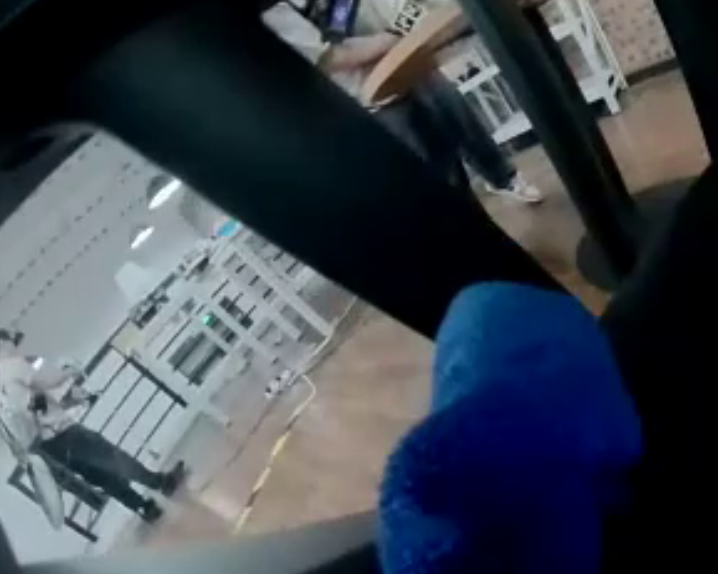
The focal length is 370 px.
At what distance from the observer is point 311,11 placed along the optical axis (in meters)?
0.961

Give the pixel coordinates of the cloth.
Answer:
[505,475]

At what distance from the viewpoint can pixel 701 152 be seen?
36.16 inches

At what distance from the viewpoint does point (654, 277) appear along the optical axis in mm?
122

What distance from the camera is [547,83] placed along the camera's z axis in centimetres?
31.1

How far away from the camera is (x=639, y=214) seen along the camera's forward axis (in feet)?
3.044

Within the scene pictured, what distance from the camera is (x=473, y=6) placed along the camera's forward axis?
29.9 cm
